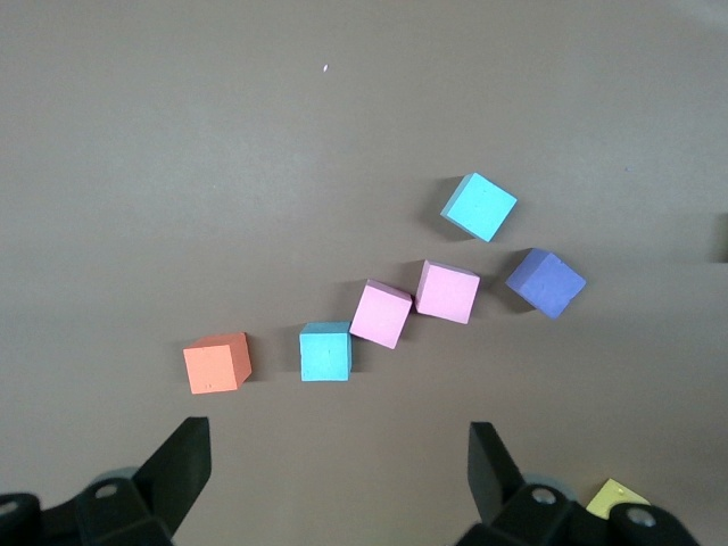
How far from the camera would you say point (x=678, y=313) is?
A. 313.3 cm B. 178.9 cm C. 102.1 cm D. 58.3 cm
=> D
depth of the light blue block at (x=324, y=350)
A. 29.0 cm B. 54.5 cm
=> B
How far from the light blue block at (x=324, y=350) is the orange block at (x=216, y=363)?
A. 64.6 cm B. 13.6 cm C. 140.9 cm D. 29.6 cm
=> B
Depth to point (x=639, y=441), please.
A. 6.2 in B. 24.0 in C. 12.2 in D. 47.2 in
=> B
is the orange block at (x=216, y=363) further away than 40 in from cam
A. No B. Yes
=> A
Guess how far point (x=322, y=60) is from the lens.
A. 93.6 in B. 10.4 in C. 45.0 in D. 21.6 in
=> D
